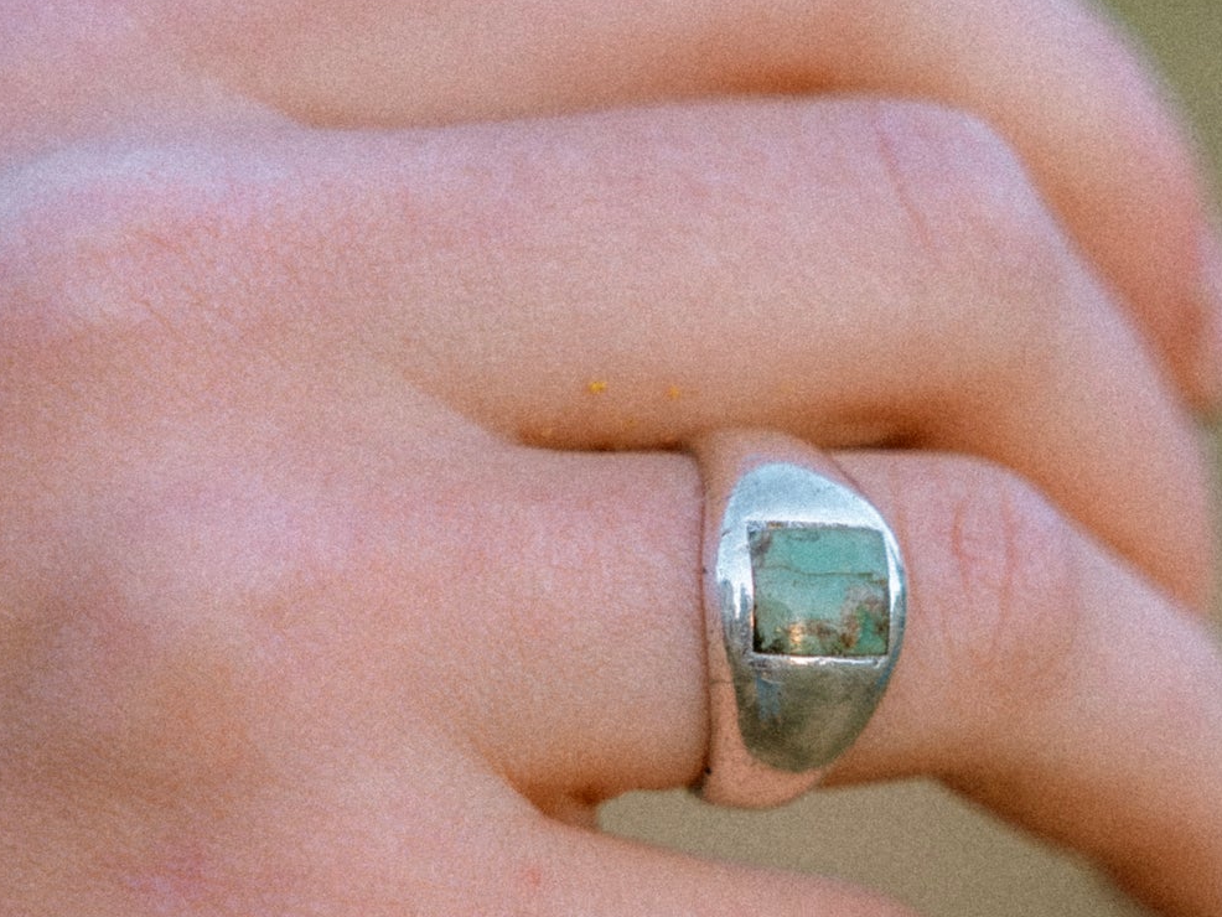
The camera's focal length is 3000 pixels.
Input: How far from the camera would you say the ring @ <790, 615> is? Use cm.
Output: 17.2 cm.
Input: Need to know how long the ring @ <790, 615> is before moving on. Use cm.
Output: 2.1 cm.
